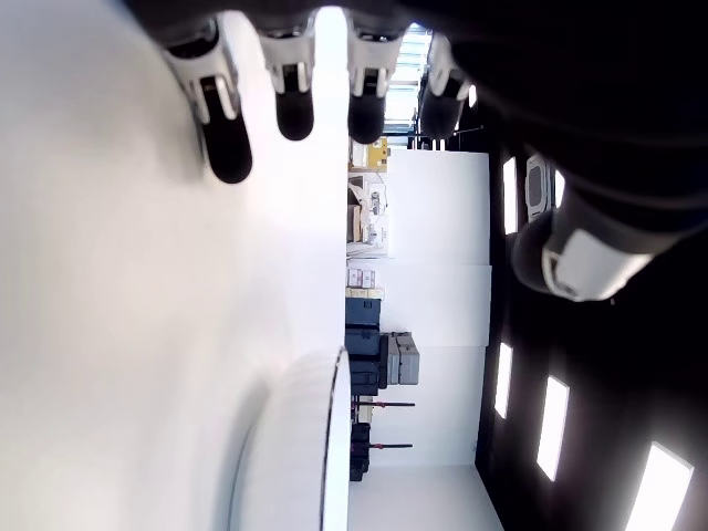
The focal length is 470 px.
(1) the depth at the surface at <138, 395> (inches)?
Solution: 3.6 inches
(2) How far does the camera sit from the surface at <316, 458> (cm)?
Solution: 12.7 centimeters
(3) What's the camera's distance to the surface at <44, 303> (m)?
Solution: 0.061 meters
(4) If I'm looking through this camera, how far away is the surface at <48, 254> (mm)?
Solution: 62 millimeters
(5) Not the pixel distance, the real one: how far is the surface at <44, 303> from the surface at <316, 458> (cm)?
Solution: 9.2 centimeters
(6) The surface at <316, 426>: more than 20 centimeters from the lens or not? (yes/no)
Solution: No
